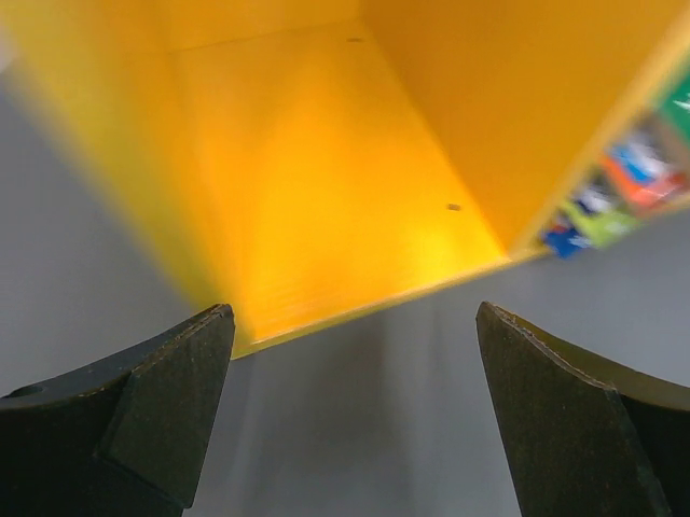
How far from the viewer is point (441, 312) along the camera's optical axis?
0.226 m

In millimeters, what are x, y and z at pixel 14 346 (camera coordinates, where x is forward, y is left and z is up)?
(207, 167, -43)

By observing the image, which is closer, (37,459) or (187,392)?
(37,459)

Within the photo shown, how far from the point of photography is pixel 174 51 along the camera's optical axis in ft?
0.982

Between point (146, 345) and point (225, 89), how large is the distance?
23.2cm

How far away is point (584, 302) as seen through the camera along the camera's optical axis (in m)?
0.233

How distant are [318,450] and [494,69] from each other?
0.192 metres

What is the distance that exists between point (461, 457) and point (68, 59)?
200 mm

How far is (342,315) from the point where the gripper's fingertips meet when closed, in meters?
0.070

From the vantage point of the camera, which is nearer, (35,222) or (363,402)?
(363,402)

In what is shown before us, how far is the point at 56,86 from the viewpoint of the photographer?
7.6 centimetres

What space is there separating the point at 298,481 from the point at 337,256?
0.363ft

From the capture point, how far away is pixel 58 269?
0.228 metres

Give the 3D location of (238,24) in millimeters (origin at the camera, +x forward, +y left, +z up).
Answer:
(304, 81, 171)

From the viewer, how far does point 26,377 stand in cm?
20.0

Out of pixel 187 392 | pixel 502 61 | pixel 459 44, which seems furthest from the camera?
pixel 459 44

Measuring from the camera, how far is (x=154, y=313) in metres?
0.218

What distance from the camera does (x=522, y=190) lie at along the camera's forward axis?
0.640ft

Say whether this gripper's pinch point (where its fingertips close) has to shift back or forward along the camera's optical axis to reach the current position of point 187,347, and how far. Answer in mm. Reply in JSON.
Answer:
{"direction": "back", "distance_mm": 38}

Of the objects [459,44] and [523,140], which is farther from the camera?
[459,44]

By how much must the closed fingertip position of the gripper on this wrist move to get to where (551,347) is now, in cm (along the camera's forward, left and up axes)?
(-5.0, -4.7, -0.2)

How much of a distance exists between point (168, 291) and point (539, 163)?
193 mm

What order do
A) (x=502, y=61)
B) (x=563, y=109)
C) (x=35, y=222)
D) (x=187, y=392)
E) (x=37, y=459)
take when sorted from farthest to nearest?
(x=35, y=222) → (x=502, y=61) → (x=563, y=109) → (x=187, y=392) → (x=37, y=459)

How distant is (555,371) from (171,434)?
0.090 m

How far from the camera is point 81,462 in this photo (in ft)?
0.227

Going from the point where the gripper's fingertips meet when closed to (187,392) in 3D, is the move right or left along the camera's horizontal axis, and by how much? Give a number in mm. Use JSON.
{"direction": "left", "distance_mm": 44}

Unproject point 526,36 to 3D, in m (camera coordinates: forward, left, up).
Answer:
(0.166, -0.070, 0.089)
